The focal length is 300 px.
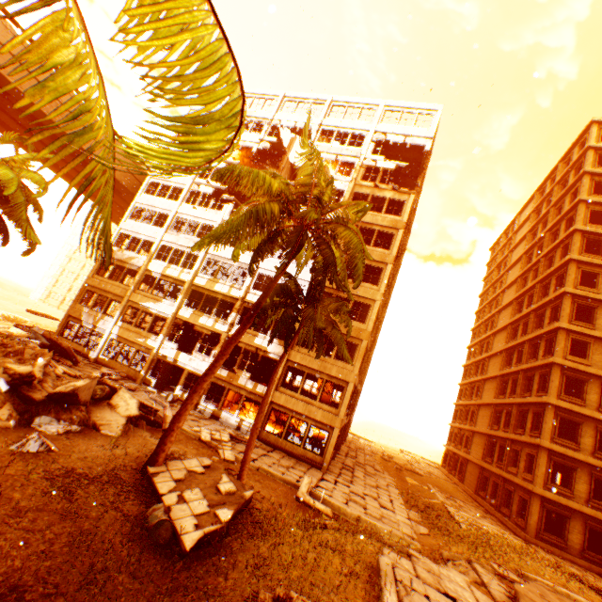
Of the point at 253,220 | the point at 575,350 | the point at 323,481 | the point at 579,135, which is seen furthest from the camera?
the point at 579,135

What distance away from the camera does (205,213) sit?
27.1 meters

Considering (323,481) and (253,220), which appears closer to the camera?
(253,220)

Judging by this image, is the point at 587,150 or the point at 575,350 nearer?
the point at 575,350

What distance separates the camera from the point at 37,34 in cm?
307

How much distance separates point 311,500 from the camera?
12.8 metres

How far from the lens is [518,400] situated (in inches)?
1024

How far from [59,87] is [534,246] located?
42139mm

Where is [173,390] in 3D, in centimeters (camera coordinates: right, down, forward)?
(-1014, 714, 2394)

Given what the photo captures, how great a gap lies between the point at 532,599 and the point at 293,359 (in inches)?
598

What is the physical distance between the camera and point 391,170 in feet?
81.9

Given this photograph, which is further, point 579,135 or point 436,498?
point 579,135

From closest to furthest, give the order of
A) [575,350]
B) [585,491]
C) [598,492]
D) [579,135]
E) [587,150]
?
1. [585,491]
2. [598,492]
3. [575,350]
4. [587,150]
5. [579,135]

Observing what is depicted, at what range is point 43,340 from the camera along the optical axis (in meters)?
19.9

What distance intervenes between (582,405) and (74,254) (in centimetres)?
9469

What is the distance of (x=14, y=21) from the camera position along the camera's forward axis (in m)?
20.4

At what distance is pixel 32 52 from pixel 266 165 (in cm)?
3425

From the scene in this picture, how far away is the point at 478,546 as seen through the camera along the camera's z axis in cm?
1303

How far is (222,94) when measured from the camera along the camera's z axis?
2.01m

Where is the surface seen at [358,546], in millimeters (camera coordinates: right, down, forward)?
(1733, 7367, 9016)

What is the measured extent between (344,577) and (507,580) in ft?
28.4

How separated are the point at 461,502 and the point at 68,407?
94.2 ft

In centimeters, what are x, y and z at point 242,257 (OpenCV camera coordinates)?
(-485, -361, 2484)
